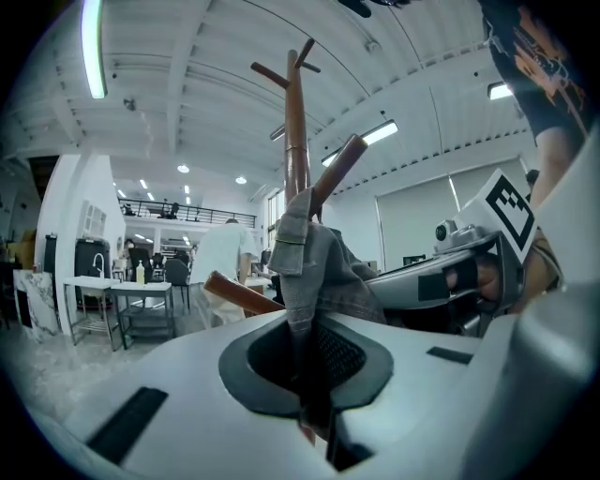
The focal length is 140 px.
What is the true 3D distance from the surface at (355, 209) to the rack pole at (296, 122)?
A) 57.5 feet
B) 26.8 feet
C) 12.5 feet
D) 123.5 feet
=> C)
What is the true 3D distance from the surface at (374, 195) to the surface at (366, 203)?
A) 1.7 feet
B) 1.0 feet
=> B)
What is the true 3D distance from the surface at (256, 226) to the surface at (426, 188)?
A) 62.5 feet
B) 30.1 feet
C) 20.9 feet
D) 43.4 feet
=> C)
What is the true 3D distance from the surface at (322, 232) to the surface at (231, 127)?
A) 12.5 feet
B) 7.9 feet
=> B)
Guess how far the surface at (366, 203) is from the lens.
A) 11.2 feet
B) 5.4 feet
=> A)
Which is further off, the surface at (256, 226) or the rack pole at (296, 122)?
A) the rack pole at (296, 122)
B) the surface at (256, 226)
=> B)
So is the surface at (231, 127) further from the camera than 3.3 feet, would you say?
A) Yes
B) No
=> A)
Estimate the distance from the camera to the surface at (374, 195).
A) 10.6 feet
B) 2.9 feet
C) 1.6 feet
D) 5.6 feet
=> A)
